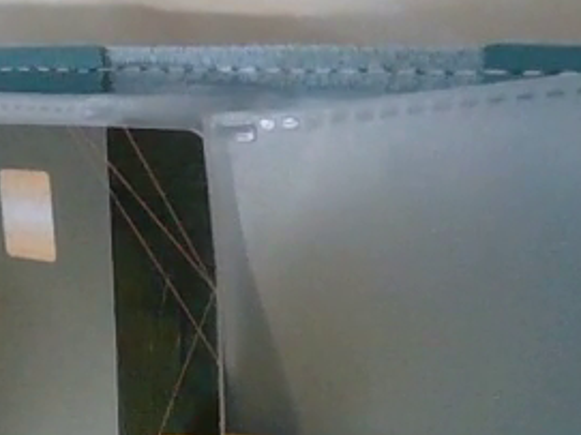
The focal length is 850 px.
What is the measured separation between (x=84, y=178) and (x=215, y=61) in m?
0.020

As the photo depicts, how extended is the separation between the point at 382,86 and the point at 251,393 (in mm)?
35

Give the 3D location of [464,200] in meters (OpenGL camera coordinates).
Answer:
(0.016, 0.002, -0.078)

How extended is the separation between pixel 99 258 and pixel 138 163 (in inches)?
0.51

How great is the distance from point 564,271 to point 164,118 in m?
0.042

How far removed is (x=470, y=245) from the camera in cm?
7.9

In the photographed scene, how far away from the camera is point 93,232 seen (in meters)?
0.096

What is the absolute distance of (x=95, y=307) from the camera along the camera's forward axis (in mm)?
98

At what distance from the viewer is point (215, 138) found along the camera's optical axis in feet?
0.284

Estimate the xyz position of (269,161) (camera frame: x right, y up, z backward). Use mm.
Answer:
(-2, 6, -85)

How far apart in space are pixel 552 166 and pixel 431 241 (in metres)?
0.013

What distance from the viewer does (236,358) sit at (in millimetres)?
91

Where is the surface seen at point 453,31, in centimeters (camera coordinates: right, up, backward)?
(1.6, 1.9, -8.5)

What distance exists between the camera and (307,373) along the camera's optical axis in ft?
0.290

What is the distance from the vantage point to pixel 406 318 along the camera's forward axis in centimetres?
8.3

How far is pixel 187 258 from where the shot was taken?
0.298 feet

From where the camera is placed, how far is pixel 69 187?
0.096 metres

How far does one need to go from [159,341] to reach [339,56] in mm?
37
